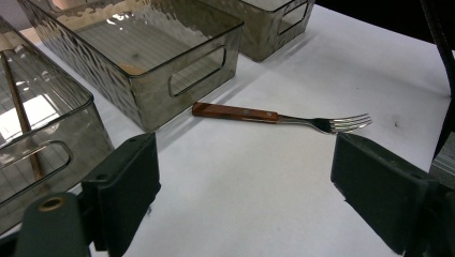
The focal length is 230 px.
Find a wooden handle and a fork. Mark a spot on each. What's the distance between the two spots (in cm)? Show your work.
Wooden handle: pixel (204, 109), depth ≈ 26.7 cm
Fork: pixel (343, 125), depth ≈ 27.6 cm
Gap in the image plane ≈ 16.6 cm
Depth gap = 27.6 − 26.7 = 0.9 cm
Distance = √(gap in the image plane² + depth gap²) = √(16.6² + 0.9²) = 16.6 cm
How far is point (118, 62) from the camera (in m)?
0.32
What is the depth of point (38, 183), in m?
0.17
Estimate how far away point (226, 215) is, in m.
0.20
